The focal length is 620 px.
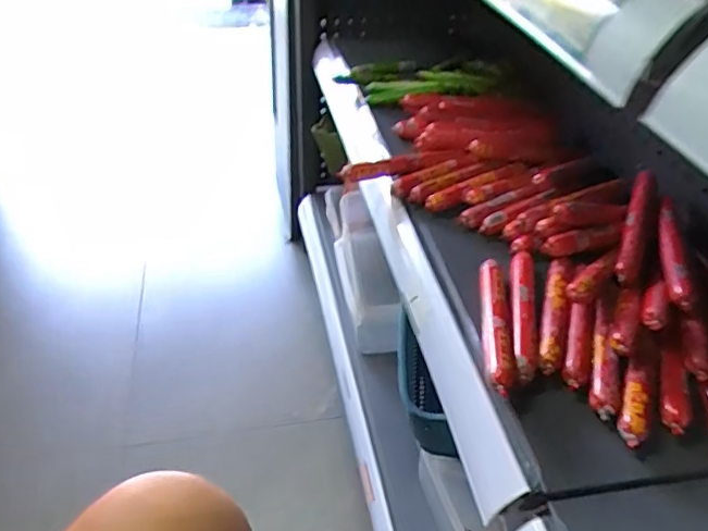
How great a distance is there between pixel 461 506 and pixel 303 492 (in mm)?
363

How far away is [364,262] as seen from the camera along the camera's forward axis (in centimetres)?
101.0

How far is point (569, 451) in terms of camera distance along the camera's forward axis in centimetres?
42.3

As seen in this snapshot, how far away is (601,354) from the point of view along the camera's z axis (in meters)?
0.469

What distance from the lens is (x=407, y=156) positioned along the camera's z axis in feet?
2.199

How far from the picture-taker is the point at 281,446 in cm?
102.7

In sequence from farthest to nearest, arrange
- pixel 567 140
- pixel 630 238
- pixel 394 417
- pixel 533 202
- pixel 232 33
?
pixel 232 33 → pixel 394 417 → pixel 567 140 → pixel 533 202 → pixel 630 238

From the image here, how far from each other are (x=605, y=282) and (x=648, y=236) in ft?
0.228

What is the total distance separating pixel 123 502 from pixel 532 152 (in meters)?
0.518

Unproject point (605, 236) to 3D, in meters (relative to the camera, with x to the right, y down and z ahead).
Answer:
(0.231, -0.027, 0.563)

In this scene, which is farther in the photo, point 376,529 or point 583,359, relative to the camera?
point 376,529

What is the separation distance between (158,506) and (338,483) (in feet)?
1.733

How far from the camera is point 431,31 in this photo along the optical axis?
90.2cm

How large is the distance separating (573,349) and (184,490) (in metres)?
0.315

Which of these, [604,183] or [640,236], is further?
[604,183]

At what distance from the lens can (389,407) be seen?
84.7cm

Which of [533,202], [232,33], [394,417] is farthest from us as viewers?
[232,33]

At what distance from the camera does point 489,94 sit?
767 mm

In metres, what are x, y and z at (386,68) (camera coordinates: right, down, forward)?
(0.042, -0.252, 0.786)

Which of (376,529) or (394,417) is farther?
(394,417)

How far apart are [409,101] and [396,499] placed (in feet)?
1.696

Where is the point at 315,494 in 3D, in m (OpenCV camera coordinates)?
(-0.059, 0.352, 0.948)

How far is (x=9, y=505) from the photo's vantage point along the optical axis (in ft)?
4.010
